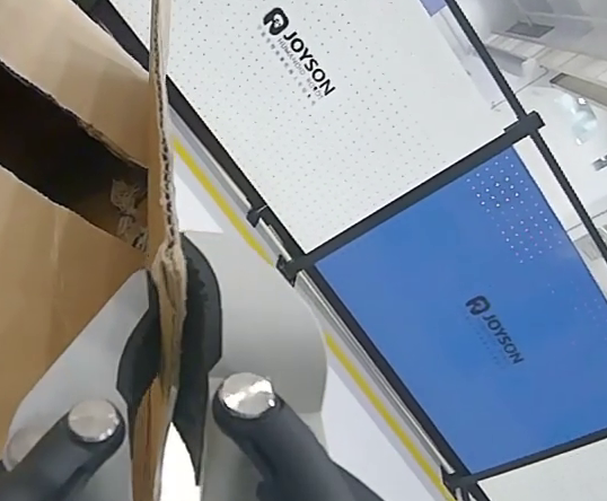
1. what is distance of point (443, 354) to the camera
110.1 inches
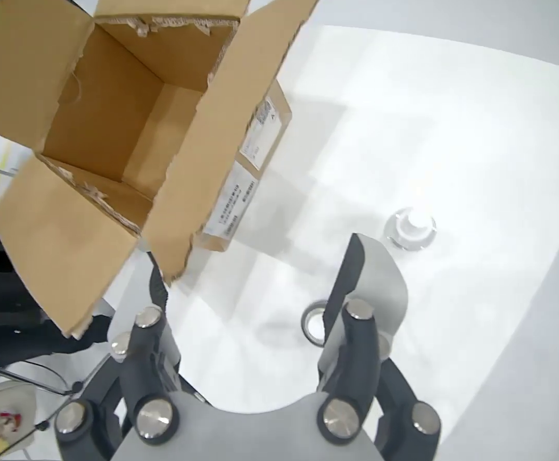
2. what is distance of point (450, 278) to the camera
11.3 inches
